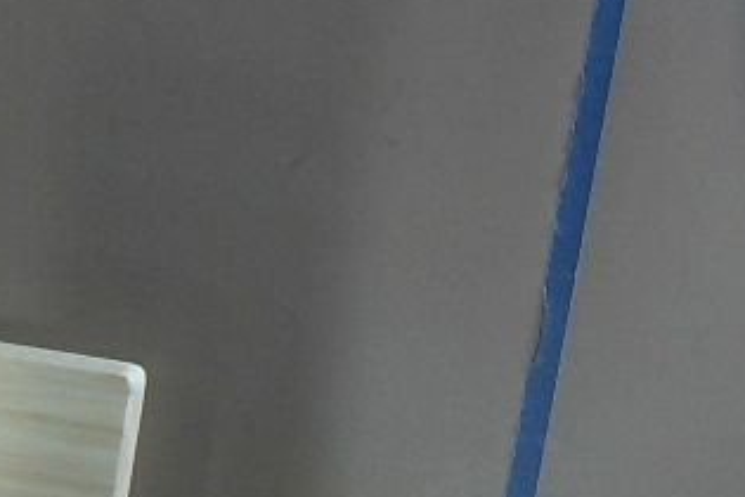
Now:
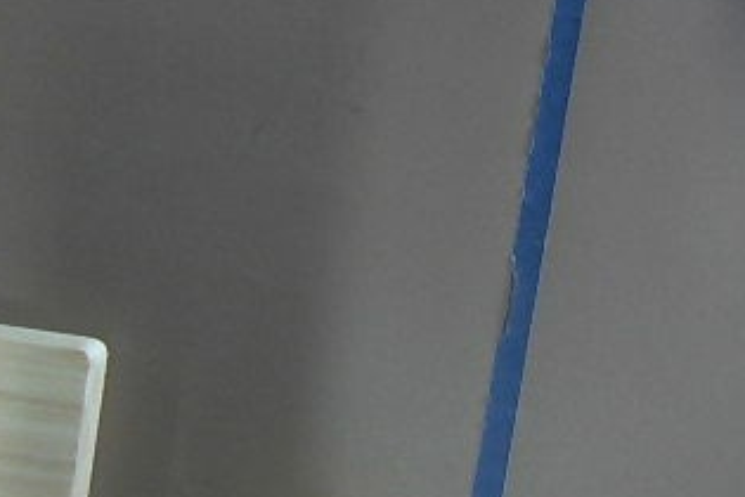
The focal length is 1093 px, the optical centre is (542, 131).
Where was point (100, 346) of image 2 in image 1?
[140, 372]
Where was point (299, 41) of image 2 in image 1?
[339, 75]
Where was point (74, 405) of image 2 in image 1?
[114, 430]
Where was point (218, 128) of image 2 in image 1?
[259, 159]
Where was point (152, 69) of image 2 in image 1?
[195, 101]
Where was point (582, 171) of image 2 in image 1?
[613, 206]
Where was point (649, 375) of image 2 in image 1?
[675, 406]
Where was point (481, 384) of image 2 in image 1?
[511, 413]
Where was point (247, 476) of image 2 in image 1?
out of view
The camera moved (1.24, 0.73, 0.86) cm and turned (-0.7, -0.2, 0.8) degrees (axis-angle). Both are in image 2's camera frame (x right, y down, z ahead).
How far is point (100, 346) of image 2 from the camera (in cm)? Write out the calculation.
Same point in image 1: (140, 372)
Lens distortion: small
Without the rotation = (140, 372) rotated by (0.7, 0.2, -0.8) degrees = (149, 363)
Shift in x = 149 - 100 = 49 px
Pixels from centre = 149 - 542 = -393 px
Depth = (focal length · move right - pixels from centre · move ahead) / shift = (1093 · 1.24 - (-393) · 0.86) / 49 = (1355.32 - (-337.98)) / 49 = 1693.3 / 49 = 34.6 cm
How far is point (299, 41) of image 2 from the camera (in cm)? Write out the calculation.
Same point in image 1: (339, 75)
Lens distortion: small
Without the rotation = (339, 75) rotated by (0.7, 0.2, -0.8) degrees = (342, 64)
Shift in x = 342 - 299 = 43 px
Pixels from centre = 342 - 542 = -200 px
Depth = (focal length · move right - pixels from centre · move ahead) / shift = (1093 · 1.24 - (-200) · 0.86) / 43 = (1355.32 - (-172)) / 43 = 1527.32 / 43 = 35.5 cm
